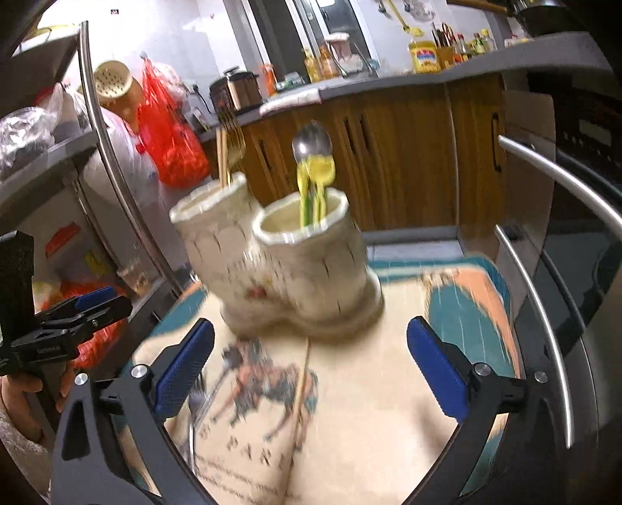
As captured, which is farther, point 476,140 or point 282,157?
point 282,157

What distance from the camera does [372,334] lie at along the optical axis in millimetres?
209

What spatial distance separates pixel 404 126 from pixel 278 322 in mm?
897

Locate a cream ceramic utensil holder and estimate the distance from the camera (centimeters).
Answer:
[280,264], 18.0 centimeters

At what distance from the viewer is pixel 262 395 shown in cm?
18.7

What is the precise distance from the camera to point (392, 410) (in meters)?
0.144

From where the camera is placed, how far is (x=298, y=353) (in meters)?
0.217

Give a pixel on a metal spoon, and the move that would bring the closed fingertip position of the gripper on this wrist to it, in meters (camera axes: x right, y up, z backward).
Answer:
(311, 142), offset (0.002, 0.140, -0.074)

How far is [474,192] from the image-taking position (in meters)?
0.656

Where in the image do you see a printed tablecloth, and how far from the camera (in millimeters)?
(369, 408), 152 millimeters

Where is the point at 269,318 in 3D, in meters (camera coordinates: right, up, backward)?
(-0.040, -0.065, -0.239)

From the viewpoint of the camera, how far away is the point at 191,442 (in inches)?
5.83

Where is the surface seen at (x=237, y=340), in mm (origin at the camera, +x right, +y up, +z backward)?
(-81, -97, -253)

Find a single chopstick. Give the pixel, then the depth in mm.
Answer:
(301,389), 184 mm

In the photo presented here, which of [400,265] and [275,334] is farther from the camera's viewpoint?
[400,265]

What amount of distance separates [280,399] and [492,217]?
68.4 centimetres

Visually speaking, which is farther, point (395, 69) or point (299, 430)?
point (395, 69)

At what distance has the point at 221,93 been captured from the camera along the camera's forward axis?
95.2 centimetres

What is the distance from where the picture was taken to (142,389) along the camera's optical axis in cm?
5.3

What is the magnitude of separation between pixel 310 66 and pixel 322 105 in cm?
66.9

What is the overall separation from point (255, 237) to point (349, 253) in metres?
0.077
